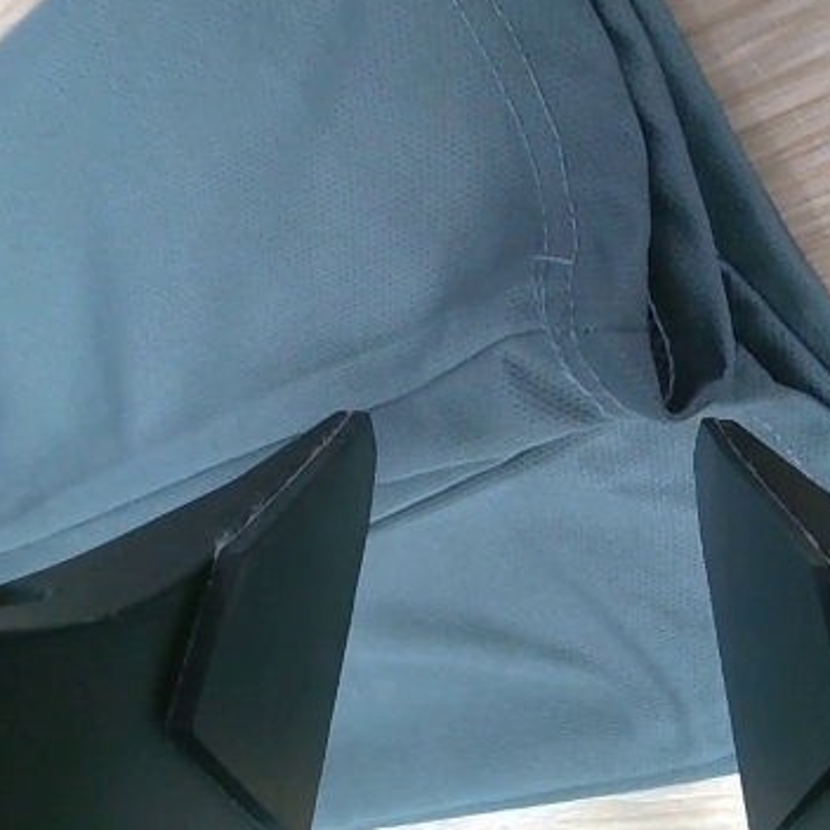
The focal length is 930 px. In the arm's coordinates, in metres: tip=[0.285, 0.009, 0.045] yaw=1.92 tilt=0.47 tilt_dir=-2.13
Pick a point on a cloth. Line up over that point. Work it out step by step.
Cloth: pixel (361, 133)
Going straight down, the gripper lands at: (564, 369)
Error right in the image ≈ -0.042 m
Error up in the image ≈ 0.036 m
Image right, in the arm's axes = (cos(yaw), sin(yaw)) = (cos(1.92), sin(1.92)) = (-0.342, 0.940)
Image up, in the arm's axes = (-sin(yaw), cos(yaw)) = (-0.940, -0.342)
Move = error right · image right + error up · image up = -0.042 · (-0.342, 0.940) + 0.036 · (-0.940, -0.342) = (-0.019, -0.052) m
Goal = tip + move = (0.285, 0.009) + (-0.019, -0.052) = (0.266, -0.043) m
Length of the move = √((-0.019)² + (-0.052)²) = 0.055 m
Lined up before moving (within 0.02 m)? 0.055 ≥ 0.02, so no
